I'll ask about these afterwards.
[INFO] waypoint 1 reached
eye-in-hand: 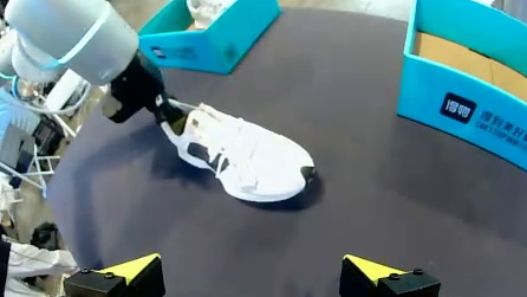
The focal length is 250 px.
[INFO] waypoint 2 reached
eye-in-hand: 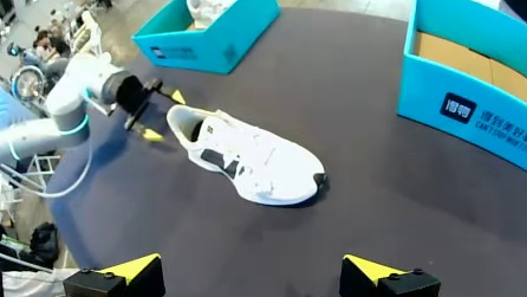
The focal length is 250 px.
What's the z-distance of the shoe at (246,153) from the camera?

approx. 377 millimetres

